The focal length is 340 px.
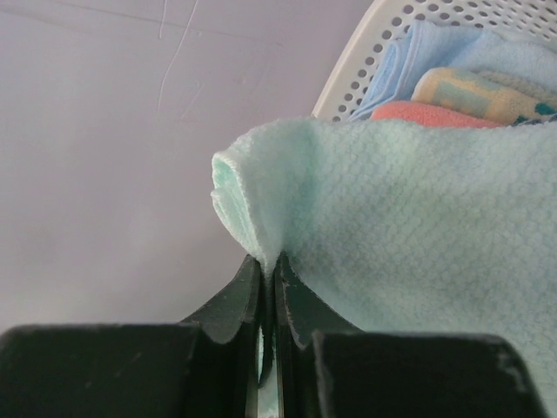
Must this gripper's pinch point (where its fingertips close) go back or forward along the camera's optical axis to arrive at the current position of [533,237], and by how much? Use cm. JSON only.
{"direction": "back", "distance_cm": 2.0}

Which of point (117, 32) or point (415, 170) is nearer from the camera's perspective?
point (415, 170)

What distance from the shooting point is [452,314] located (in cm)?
13.9

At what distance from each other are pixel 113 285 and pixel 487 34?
0.468m

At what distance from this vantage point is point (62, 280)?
410 mm

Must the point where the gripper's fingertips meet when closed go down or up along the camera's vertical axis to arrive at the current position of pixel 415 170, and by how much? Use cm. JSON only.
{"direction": "up", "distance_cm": 3.7}

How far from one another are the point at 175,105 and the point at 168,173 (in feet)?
0.247

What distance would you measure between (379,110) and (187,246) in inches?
11.32

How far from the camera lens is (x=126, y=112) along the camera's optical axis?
0.978 feet

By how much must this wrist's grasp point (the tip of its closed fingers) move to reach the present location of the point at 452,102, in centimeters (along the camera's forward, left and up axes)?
(7.3, -11.8, 9.2)

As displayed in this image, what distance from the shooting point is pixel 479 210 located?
131 millimetres

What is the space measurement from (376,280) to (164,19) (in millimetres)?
245

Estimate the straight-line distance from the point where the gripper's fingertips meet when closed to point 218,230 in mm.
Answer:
284

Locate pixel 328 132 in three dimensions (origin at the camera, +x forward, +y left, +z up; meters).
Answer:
(0.135, -0.020, 0.031)

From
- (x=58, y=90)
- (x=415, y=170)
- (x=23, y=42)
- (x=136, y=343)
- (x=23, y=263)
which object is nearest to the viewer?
(x=136, y=343)

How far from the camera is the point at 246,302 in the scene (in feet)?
0.289

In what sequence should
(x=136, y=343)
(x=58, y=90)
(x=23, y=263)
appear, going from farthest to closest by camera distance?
(x=23, y=263)
(x=58, y=90)
(x=136, y=343)

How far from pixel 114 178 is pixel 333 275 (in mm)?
281

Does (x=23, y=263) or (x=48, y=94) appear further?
(x=23, y=263)

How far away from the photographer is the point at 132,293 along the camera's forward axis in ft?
1.509

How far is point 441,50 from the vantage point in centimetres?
24.9

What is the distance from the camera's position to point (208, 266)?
18.38 inches

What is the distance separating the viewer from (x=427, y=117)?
0.223 meters

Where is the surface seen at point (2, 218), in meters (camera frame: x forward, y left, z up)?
(0.334, 0.274, -0.006)

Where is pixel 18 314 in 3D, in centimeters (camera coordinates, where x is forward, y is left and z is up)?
(43.3, 33.4, -13.2)

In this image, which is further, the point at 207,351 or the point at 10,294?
the point at 10,294

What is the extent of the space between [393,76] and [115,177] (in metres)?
0.275
